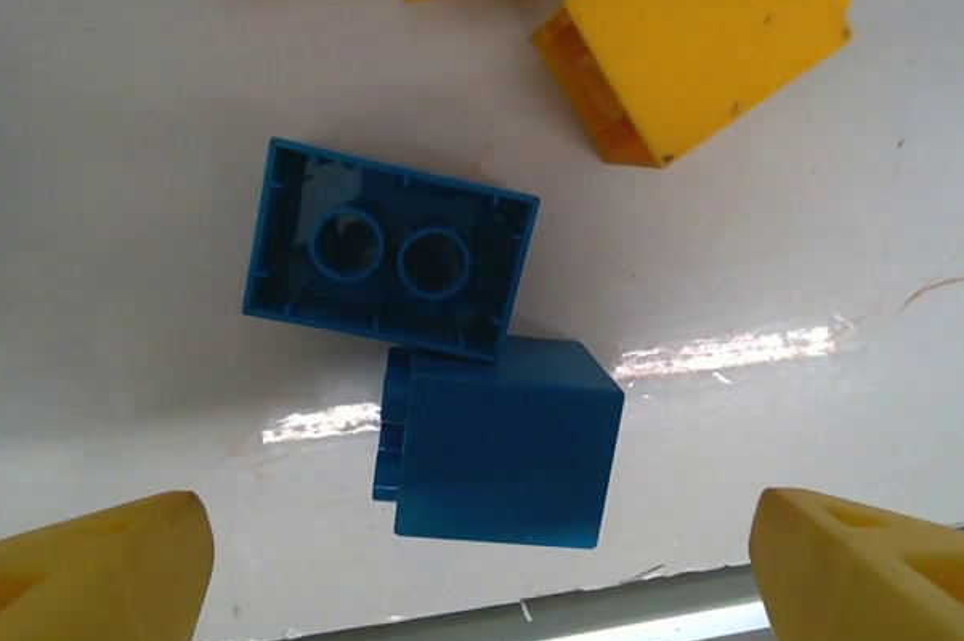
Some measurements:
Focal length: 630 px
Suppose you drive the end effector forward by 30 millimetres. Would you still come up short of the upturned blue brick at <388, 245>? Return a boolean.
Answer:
true
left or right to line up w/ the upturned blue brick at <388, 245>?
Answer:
left
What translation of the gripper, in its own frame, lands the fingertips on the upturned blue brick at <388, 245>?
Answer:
17 millimetres left, 28 millimetres up, 41 millimetres forward
